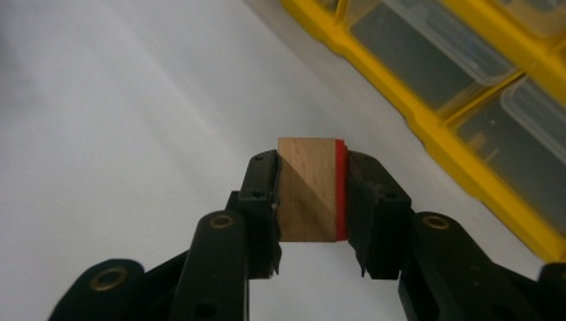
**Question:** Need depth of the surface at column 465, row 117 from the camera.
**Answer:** 7.9 inches.

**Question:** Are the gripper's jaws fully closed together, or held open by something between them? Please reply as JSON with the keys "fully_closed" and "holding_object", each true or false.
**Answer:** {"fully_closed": false, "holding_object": true}

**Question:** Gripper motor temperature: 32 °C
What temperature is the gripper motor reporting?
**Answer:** The gripper motor is reporting a temperature of 32 °C.

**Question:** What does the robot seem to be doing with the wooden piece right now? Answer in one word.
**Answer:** Gripping

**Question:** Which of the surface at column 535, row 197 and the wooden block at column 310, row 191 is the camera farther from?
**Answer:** The surface at column 535, row 197.

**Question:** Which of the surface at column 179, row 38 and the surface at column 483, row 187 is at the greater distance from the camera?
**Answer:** The surface at column 179, row 38.

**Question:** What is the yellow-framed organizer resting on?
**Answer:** The yellow-framed organizer is on a white surface.

